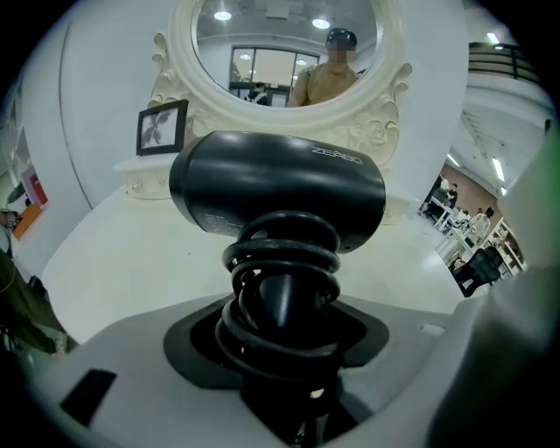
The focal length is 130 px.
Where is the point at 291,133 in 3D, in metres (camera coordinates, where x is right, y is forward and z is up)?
(0.031, 0.281, 0.222)

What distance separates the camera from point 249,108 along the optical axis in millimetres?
253

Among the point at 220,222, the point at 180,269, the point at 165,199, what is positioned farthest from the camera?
the point at 165,199

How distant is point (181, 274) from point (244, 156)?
0.173 m

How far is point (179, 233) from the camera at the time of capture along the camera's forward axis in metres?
0.197

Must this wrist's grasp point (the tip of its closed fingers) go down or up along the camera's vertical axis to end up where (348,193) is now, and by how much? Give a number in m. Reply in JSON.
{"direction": "up", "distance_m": 0.075}

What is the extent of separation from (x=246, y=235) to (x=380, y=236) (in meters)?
0.287

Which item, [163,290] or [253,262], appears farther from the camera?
[163,290]

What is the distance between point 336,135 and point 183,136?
0.363 metres

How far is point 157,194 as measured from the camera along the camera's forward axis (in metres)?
0.241

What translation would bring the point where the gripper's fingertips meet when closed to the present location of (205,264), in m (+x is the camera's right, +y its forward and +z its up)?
(-0.112, 0.058, -0.003)

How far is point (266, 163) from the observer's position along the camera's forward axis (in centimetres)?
8.4

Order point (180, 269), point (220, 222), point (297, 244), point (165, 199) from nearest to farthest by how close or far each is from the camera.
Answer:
point (297, 244) < point (220, 222) < point (180, 269) < point (165, 199)

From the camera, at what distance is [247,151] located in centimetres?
8.5

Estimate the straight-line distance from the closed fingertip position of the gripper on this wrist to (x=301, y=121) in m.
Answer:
0.338

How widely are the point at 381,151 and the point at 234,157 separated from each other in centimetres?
40.5

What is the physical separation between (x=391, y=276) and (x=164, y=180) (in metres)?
0.489

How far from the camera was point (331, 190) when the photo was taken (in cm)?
8.5

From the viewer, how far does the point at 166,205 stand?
0.238 meters

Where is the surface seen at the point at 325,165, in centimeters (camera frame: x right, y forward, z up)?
(3.3, 8.5, 4.1)

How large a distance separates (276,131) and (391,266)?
379 mm

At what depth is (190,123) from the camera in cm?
24.4

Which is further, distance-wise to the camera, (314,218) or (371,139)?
(371,139)

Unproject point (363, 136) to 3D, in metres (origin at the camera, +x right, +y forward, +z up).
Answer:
(0.214, 0.265, 0.225)

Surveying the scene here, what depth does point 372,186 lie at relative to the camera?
8.5 centimetres

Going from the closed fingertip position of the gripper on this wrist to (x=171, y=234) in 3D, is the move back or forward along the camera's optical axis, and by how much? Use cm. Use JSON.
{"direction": "forward", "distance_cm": 8.2}
